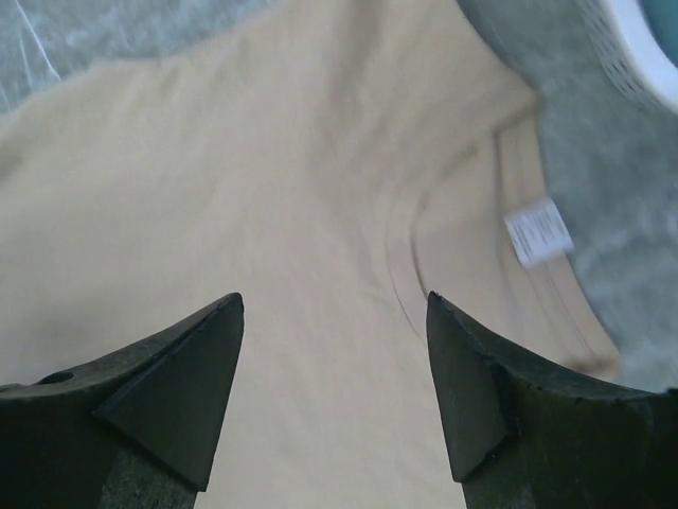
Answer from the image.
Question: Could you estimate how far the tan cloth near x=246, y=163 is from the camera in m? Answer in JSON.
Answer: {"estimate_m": 0.291}

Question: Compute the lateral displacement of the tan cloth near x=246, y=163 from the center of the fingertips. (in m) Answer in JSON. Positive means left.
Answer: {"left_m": 0.066}

